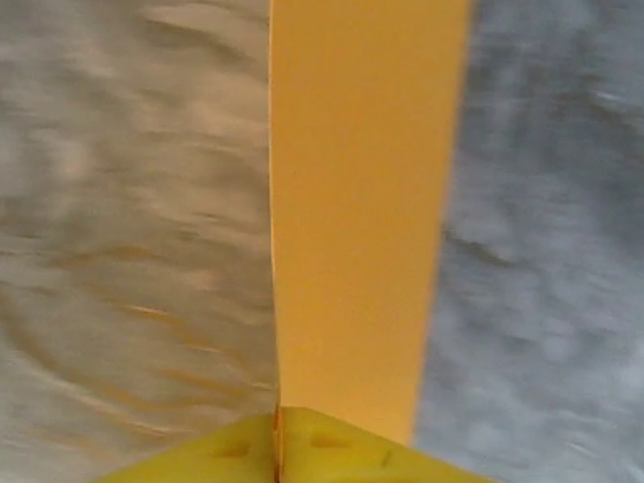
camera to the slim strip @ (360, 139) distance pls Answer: 0.154m
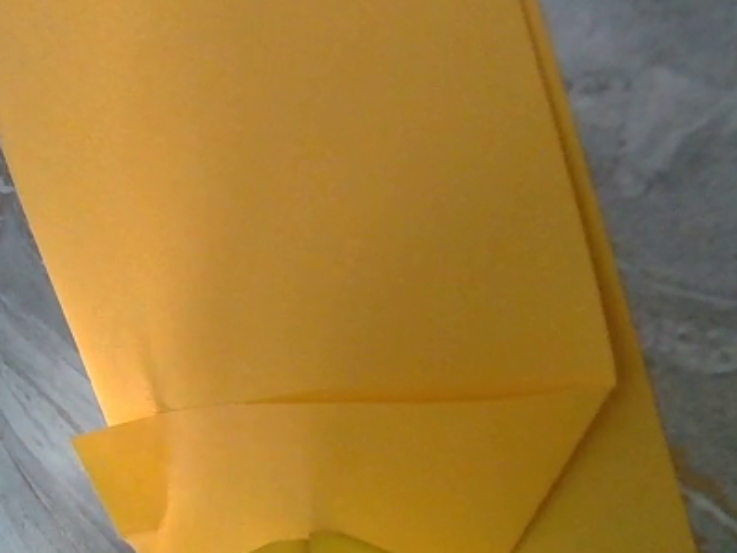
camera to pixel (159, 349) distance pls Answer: 0.108m
